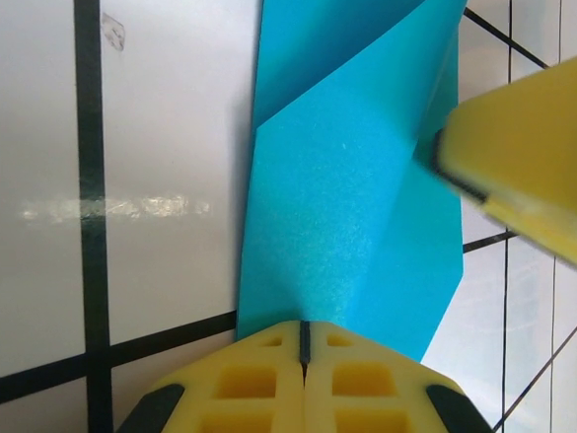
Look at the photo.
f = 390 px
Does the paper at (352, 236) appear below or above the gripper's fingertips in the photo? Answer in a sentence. In the photo, the paper at (352, 236) is above the gripper's fingertips.
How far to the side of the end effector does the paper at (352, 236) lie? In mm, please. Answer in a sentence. The lateral move that lines the hand up with the paper at (352, 236) is 12 mm to the right.
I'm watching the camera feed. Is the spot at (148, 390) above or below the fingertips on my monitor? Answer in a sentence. In the photo, the spot at (148, 390) is below the fingertips.
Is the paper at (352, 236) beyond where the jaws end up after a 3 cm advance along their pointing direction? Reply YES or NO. NO
